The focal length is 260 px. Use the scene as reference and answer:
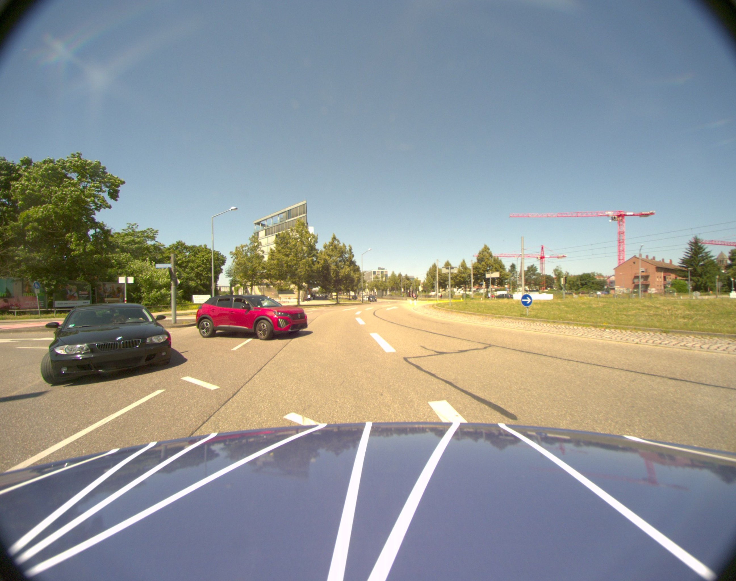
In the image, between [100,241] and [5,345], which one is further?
[100,241]

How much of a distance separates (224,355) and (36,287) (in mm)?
30238

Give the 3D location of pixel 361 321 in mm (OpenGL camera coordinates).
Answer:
(-414, -1544, -14371)

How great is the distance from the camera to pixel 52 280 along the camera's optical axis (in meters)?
23.5

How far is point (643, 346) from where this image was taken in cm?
660

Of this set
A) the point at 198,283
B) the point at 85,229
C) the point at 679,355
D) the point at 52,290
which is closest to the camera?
the point at 679,355

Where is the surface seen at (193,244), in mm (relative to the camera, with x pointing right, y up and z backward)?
(-53168, 14832, -78238)

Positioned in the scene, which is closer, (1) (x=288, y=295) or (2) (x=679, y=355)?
(2) (x=679, y=355)

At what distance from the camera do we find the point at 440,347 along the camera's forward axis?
7.26 m

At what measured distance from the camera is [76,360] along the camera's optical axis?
4595 millimetres

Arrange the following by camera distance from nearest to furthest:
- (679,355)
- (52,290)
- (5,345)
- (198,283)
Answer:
1. (679,355)
2. (5,345)
3. (52,290)
4. (198,283)

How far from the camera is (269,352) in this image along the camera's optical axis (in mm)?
7315

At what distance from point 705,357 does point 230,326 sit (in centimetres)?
1245

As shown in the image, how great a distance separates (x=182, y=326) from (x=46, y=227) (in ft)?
73.2

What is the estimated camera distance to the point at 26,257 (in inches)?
862

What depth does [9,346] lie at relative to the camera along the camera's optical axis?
936 cm

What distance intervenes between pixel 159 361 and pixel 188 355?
216cm

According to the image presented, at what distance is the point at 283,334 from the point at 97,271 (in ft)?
105

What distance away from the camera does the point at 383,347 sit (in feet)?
24.5

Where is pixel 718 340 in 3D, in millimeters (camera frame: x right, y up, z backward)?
(9020, -1217, -6678)

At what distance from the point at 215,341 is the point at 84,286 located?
30852 millimetres

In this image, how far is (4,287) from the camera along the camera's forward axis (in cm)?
2085

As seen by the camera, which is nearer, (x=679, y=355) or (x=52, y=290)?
(x=679, y=355)
